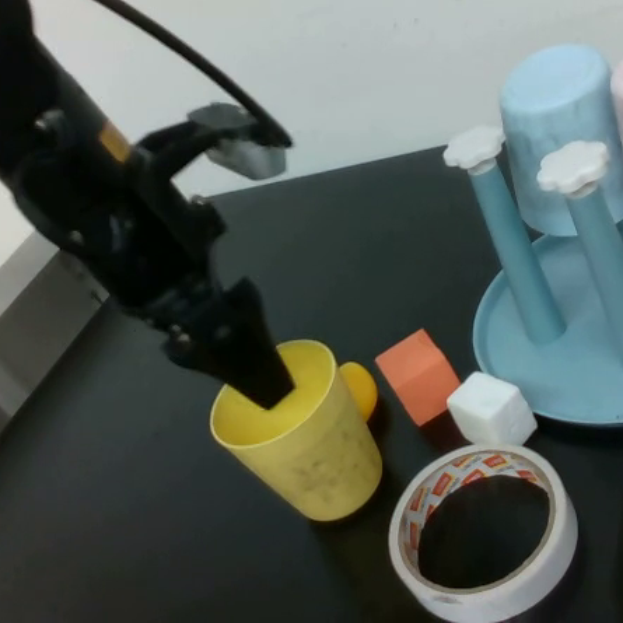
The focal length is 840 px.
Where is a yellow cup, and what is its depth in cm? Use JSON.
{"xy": [310, 447], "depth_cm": 38.9}
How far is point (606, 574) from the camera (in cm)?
34.5
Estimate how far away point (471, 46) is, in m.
0.623
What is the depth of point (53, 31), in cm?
76.6
